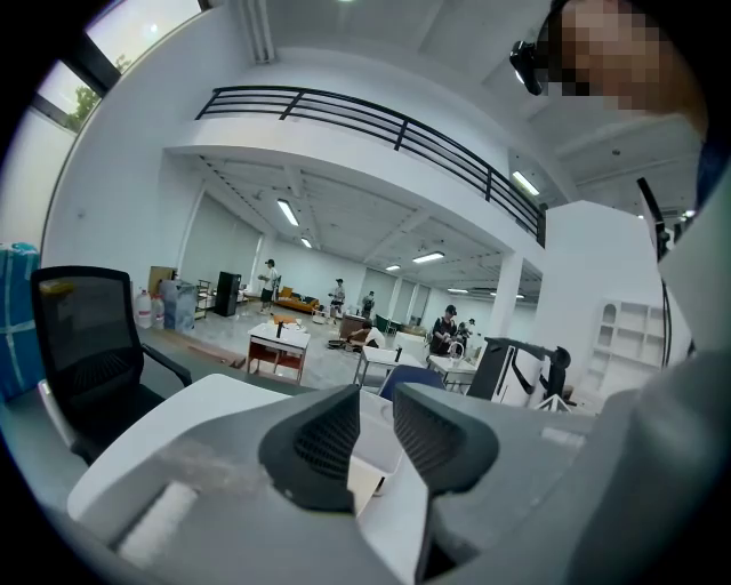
Prompt: Order pixel (465, 261) and pixel (289, 295) by distance to the camera: which is closest?
Response: Pixel (465, 261)

Prompt: Order pixel (484, 215) and pixel (303, 263) by distance to the camera: which is closest?
Response: Pixel (484, 215)

Prompt: Order pixel (344, 226) and pixel (382, 223) by distance to the camera: which is closest?
Response: Pixel (382, 223)

Prompt: How far from pixel (465, 261) is pixel (401, 272)? Report lengths in meters.
Response: 1.76 m

Prompt: distance camera pixel (401, 272)
Report lengths in meters.
Response: 4.81 m

Prompt: I'm wondering how far pixel (382, 223) is from pixel (484, 215). Report lengths in meters.
Response: 1.89 m

Prompt: In three-dimensional space, how far apart are pixel (303, 263) and pixel (289, 295)? Report lengths in meters.
Response: 1.10 m

